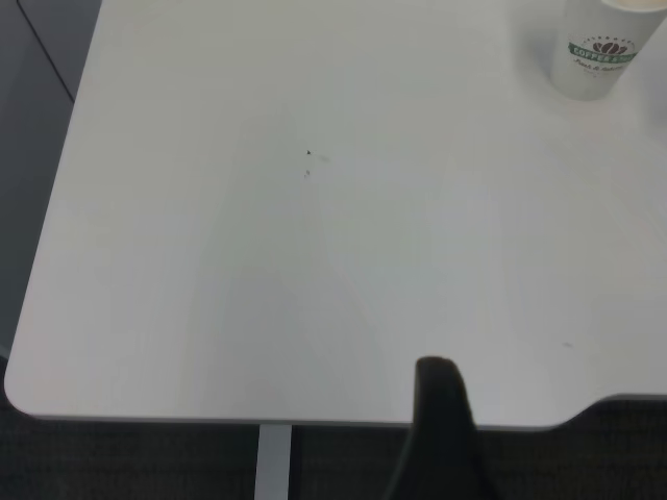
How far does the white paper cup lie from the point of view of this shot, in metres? It's 0.523 meters away.
